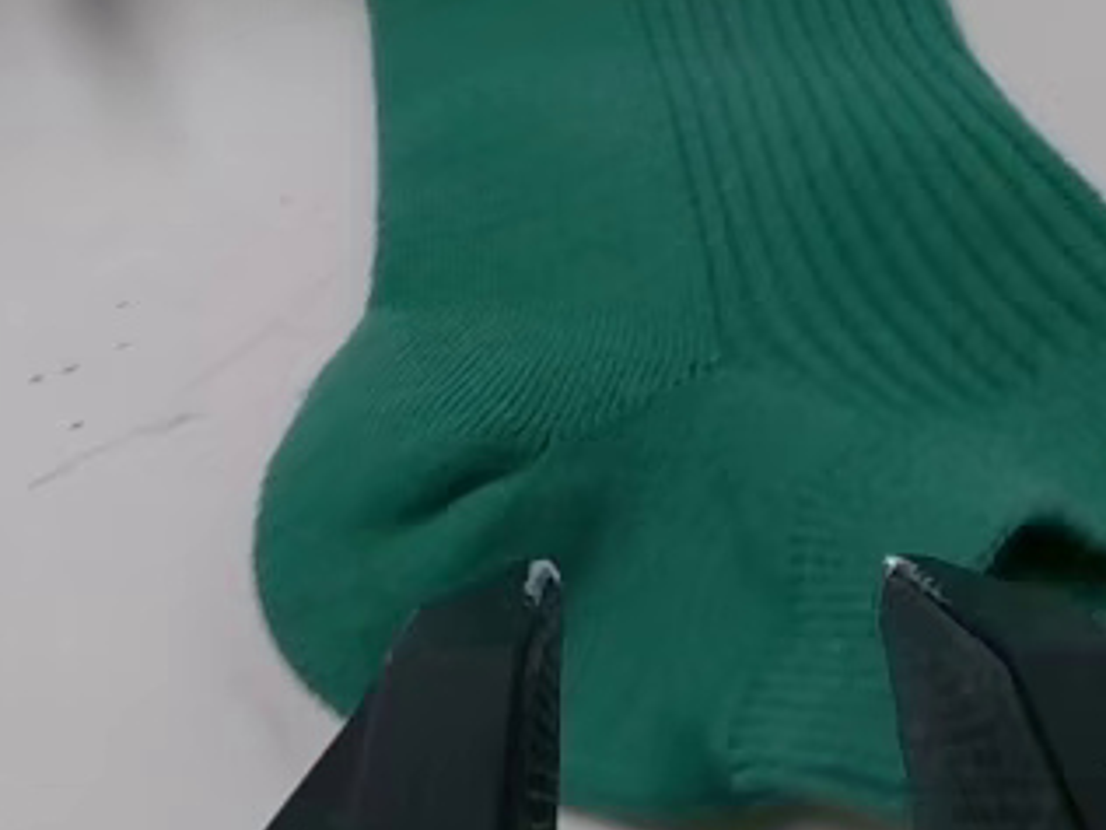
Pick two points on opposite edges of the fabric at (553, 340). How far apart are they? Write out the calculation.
Physical size ≈ 10.2 cm
Opposite edges: (256, 550), (964, 52)
Size in the image = √((964 − 256)² + (550 − 52)²) = 866 px
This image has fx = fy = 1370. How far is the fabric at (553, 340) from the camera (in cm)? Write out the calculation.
Distance from the camera = focal length × physical size ÷ size in the image = 1370 × 10.2 ÷ 866 = 16.1 cm
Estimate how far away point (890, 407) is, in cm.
14.1
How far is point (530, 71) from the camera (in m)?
0.184
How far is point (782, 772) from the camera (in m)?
0.117
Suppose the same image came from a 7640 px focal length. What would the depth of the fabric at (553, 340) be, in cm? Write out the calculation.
Distance from the camera = focal length × physical size ÷ size in the image = 7640 × 10.2 ÷ 866 = 90.0 cm
